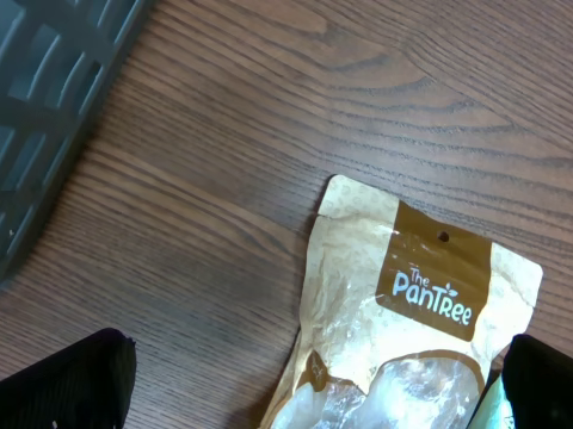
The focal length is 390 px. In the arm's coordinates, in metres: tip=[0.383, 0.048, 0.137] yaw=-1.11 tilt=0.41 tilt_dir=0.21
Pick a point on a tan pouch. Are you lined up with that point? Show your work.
Tan pouch: at (420, 311)
Where the gripper would land: (286, 256)
Offset right in the image ≈ 0.073 m
Offset up in the image ≈ -0.025 m
Image right, in the arm's axes = (cos(yaw), sin(yaw)) = (cos(-1.11), sin(-1.11)) = (0.445, -0.896)
Image up, in the arm's axes = (-sin(yaw), cos(yaw)) = (0.896, 0.445)
Move = offset right × image right + offset up × image up = 0.073 × (0.445, -0.896) + (-0.025) × (0.896, 0.445) = (0.010, -0.077) m
New position = tip + move = (0.383, 0.048) + (0.010, -0.077) = (0.393, -0.029) m
Length of the move = √(0.010² + (-0.077)²) = 0.078 m
Lined up (within 0.02 m)? 0.078 ≥ 0.02, so no
